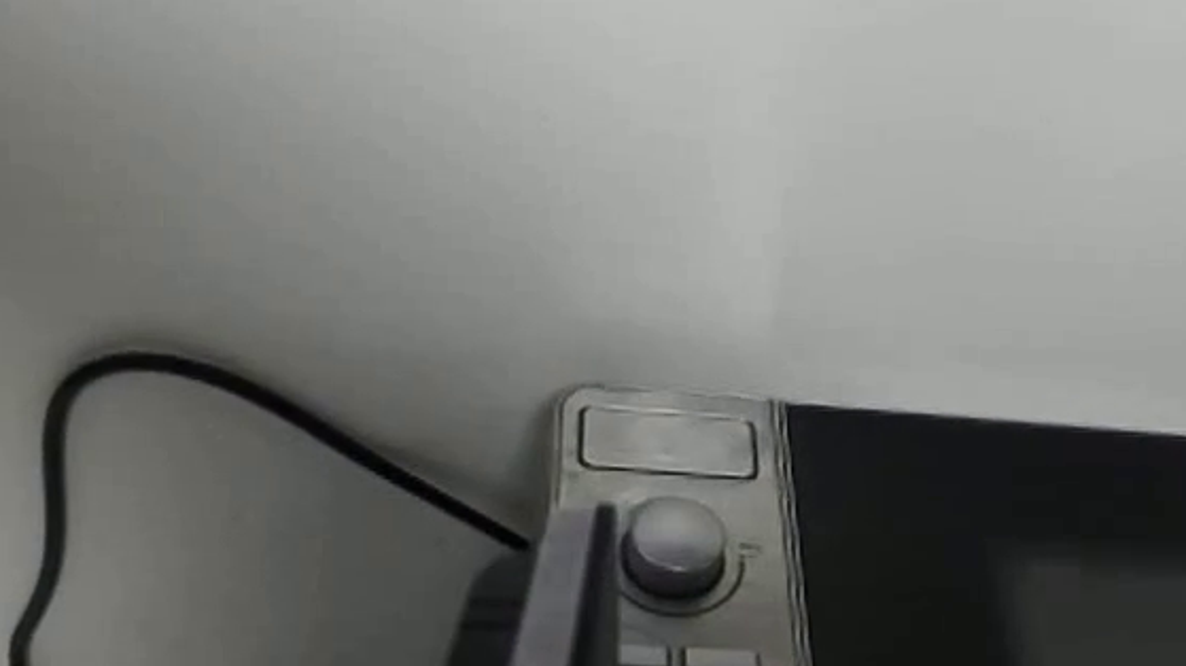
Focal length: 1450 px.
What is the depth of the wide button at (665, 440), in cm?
49.4
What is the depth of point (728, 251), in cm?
47.8
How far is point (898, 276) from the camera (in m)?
0.491
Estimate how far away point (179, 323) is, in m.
0.491
